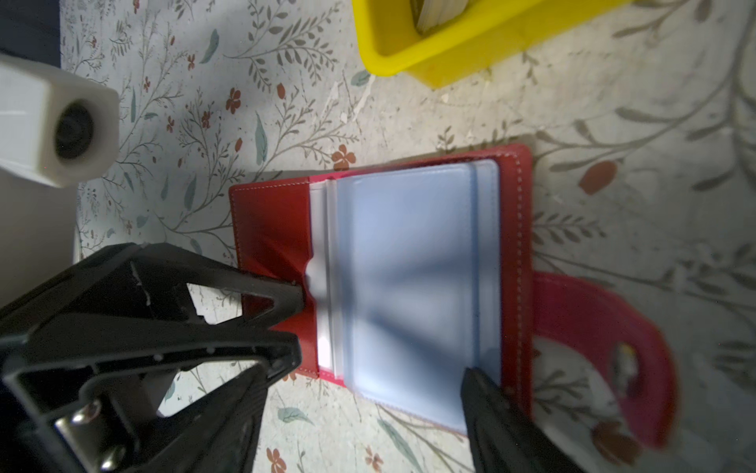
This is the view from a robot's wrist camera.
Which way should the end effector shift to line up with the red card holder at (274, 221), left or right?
Going by the photo, left.
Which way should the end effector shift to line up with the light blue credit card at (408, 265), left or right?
Going by the photo, right.
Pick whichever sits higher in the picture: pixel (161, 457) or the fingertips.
The fingertips are higher in the picture.
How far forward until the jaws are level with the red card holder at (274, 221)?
Roughly 3.2 inches ahead of the tips.
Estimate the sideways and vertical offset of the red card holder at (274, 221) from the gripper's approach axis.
It's 2.0 inches to the left and 0.9 inches up.
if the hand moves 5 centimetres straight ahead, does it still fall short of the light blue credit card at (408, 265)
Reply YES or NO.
NO.
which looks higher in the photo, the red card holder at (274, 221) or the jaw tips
The red card holder at (274, 221) is higher in the photo.
